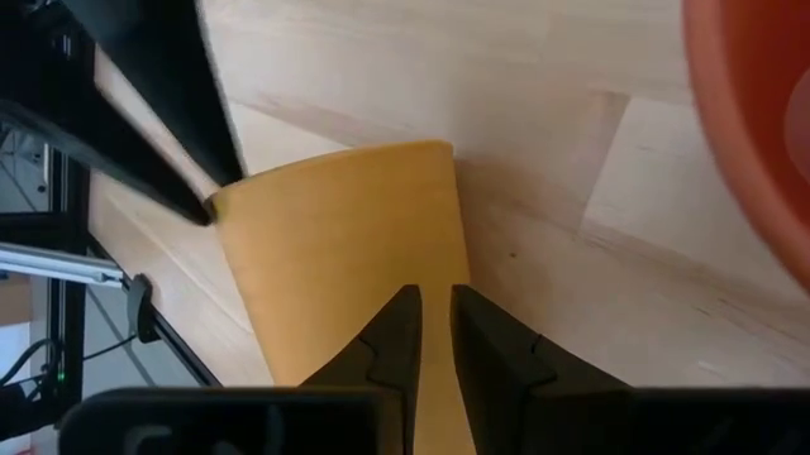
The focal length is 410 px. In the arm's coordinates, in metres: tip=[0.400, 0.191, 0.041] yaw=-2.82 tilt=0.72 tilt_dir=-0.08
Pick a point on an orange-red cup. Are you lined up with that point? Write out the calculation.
Orange-red cup: at (760, 139)
Going straight down, the gripper lands at: (520, 269)
Error right in the picture ≈ 0.064 m
Error up in the picture ≈ 0.042 m
Picture right, in the arm's axes = (cos(yaw), sin(yaw)) = (cos(-2.82), sin(-2.82)) = (-0.949, -0.316)
Picture up, in the arm's axes = (-sin(yaw), cos(yaw)) = (0.316, -0.949)
Move = error right · picture right + error up · picture up = 0.064 · (-0.949, -0.316) + 0.042 · (0.316, -0.949) = (-0.047, -0.060) m
New position = tip + move = (0.400, 0.191) + (-0.047, -0.060) = (0.353, 0.131) m
Distance to move = √((-0.047)² + (-0.060)²) = 0.076 m
Lined up (within 0.02 m)? 0.076 ≥ 0.02, so no
